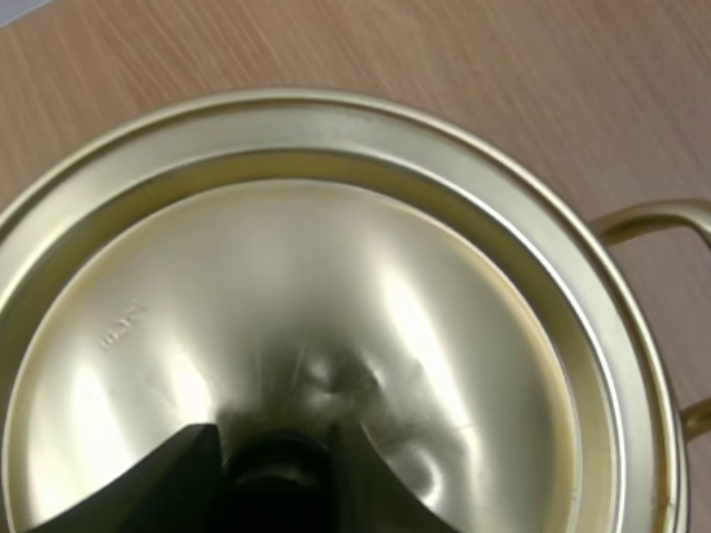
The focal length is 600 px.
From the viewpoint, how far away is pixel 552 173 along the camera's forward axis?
0.227 m

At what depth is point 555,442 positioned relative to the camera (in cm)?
14.3

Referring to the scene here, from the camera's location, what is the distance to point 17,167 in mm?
246

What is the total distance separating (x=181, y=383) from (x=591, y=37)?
0.651 ft

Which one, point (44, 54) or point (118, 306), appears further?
point (44, 54)

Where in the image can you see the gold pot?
(642, 434)

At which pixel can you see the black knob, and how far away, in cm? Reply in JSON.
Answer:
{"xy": [271, 526], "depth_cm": 10.9}

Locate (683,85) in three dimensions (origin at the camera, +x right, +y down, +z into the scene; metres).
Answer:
(0.123, -0.067, 0.229)

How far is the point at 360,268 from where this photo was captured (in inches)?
5.85

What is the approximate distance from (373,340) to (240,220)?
45 millimetres

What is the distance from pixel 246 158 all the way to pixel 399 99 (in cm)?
10.7

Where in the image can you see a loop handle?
(687, 212)

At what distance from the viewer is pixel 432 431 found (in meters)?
0.145

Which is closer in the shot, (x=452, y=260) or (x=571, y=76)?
(x=452, y=260)

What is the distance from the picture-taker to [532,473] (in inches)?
5.63

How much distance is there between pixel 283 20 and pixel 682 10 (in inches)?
6.07

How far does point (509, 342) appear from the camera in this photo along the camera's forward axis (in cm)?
14.6

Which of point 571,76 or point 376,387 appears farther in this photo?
point 571,76

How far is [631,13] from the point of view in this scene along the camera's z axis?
23.6 cm

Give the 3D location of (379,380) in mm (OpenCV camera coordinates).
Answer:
(6, 28, 146)
